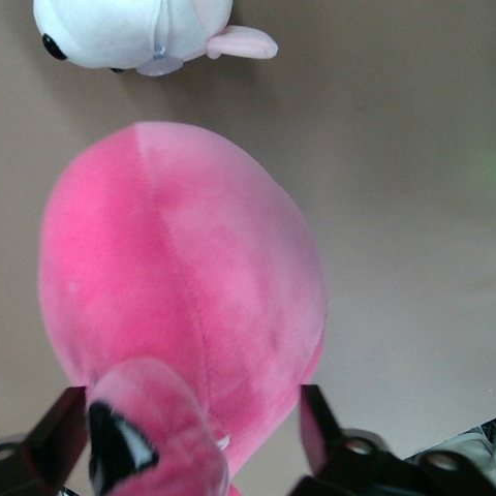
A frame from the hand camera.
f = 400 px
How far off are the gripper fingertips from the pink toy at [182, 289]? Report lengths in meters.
0.044 m
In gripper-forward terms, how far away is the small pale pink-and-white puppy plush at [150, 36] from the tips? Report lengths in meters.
0.059 m
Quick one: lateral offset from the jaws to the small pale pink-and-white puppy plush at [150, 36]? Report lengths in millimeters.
25 mm left
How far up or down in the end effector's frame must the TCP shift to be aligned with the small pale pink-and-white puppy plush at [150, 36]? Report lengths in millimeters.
163 mm up
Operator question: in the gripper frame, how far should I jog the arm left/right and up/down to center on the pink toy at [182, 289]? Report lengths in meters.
0.006 m left and 0.041 m up
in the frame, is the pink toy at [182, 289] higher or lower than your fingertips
higher
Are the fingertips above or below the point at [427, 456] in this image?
above
